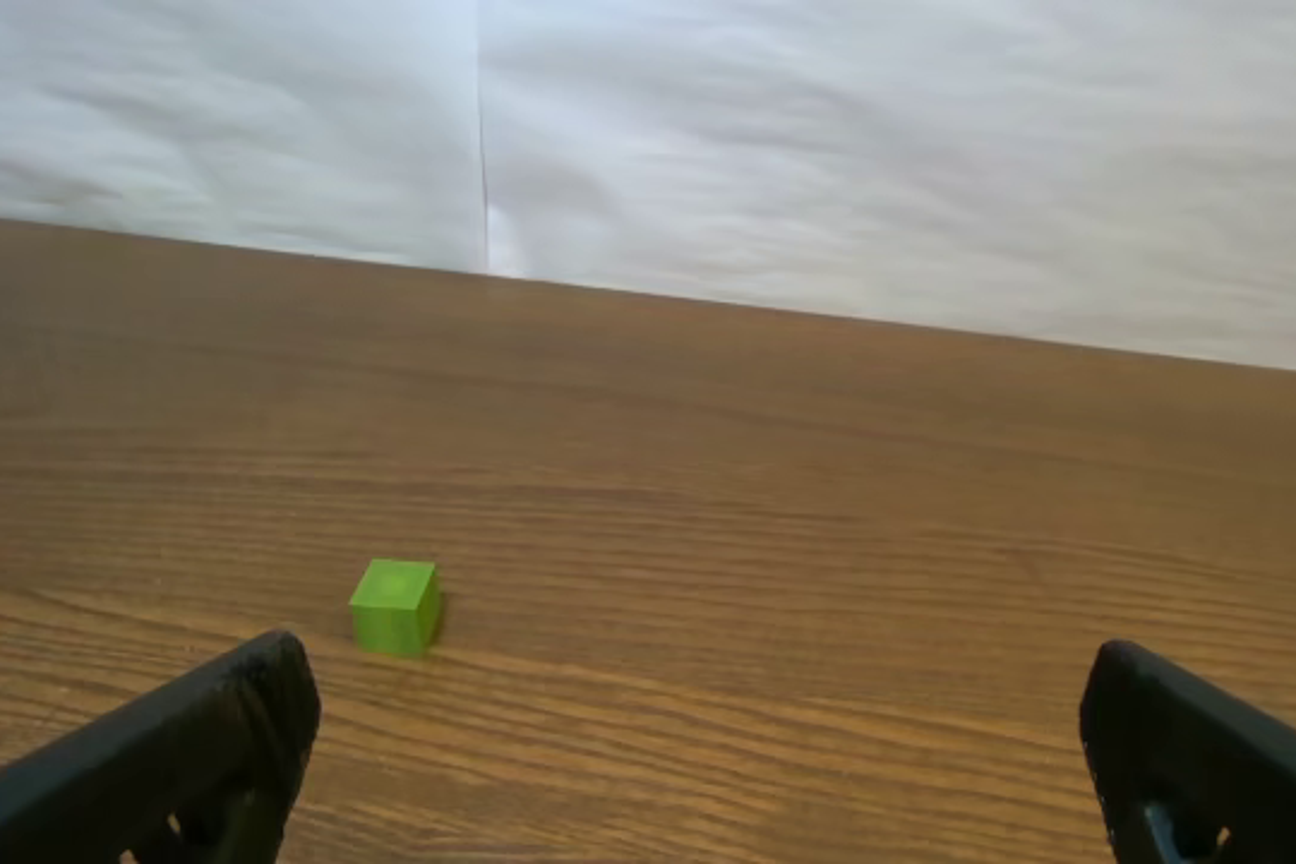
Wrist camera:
In reality, the green cube located at x=397, y=598 is 3.3 centimetres wide.
